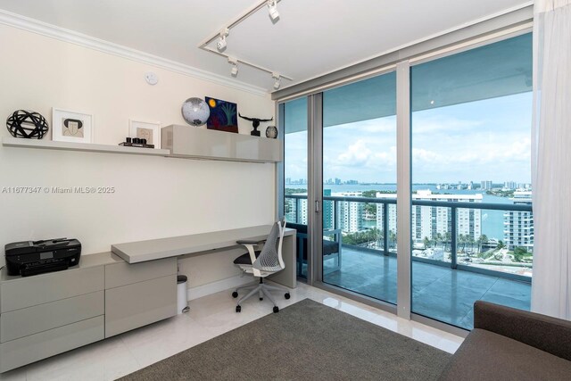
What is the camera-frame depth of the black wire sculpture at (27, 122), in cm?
223.2
